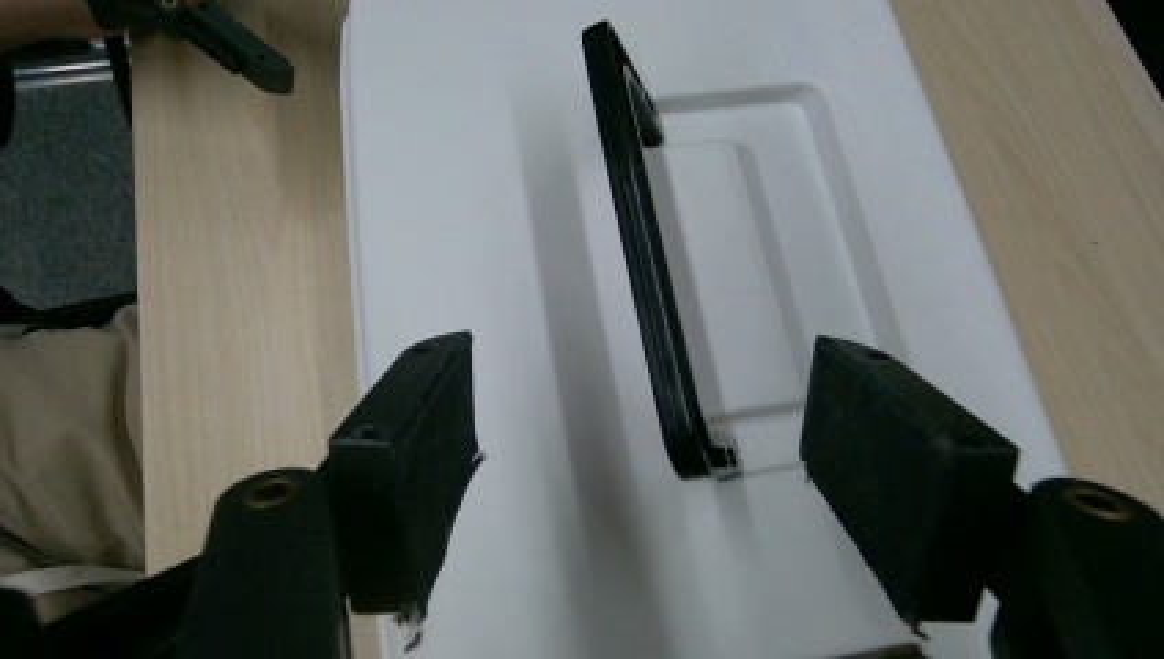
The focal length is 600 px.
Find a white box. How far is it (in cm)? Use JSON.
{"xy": [468, 207], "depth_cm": 16.6}
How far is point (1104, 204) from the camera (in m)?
0.340
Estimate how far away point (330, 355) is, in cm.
29.9
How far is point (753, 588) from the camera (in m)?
0.141
